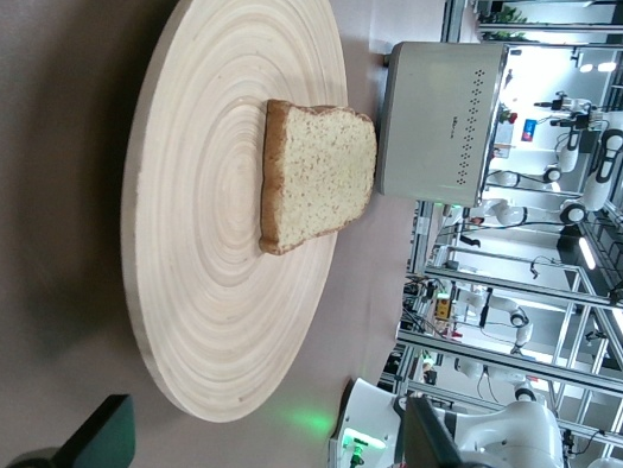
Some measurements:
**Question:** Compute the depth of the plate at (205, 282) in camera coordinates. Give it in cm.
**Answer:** About 29.1cm.

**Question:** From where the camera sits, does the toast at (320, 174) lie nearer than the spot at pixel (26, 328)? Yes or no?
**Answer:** no

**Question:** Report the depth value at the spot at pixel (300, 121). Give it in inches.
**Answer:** 13.5in, roughly.

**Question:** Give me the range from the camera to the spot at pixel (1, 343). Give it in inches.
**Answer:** Roughly 7.1in from the viewpoint.

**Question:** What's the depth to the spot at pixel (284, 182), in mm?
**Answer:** Approximately 345mm.

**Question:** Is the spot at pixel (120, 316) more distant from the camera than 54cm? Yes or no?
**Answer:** no

